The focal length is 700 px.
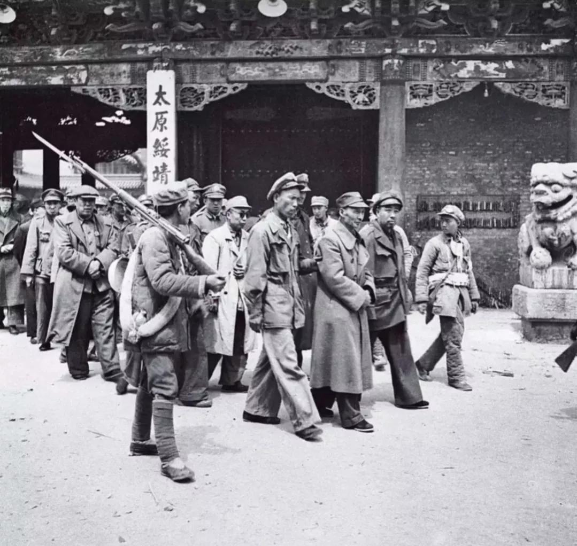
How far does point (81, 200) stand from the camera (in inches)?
274

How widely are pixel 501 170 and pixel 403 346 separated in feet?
28.5

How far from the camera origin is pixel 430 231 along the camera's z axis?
528 inches

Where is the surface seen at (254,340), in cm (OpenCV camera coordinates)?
(-33, 66, 689)

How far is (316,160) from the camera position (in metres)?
14.7

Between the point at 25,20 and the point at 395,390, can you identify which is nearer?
the point at 395,390

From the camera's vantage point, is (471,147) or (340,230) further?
(471,147)

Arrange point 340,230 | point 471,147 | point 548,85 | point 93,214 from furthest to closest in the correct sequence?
point 471,147
point 548,85
point 93,214
point 340,230

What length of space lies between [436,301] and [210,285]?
10.6 ft

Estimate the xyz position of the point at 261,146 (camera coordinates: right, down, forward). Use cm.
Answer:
(-58, -267, 1480)

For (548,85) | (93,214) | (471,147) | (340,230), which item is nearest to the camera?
(340,230)

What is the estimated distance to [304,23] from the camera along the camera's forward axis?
11.8m

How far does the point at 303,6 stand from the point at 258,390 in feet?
26.5

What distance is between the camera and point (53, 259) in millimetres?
7863

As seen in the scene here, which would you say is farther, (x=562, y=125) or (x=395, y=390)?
(x=562, y=125)

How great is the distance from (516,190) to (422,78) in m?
3.34

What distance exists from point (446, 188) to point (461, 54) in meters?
2.88

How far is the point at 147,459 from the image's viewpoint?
15.3ft

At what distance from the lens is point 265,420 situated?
5535 millimetres

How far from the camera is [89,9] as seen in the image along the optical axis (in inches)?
466

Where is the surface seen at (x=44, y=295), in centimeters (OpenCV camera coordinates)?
(-313, 29, 900)

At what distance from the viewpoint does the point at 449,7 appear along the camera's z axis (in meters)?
11.4

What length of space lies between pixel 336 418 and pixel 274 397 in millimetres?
591
